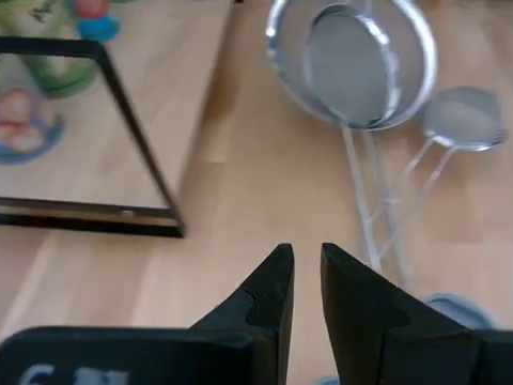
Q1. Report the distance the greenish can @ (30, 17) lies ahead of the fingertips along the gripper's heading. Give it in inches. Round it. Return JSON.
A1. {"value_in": 8}

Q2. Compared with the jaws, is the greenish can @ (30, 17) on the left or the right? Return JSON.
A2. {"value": "left"}

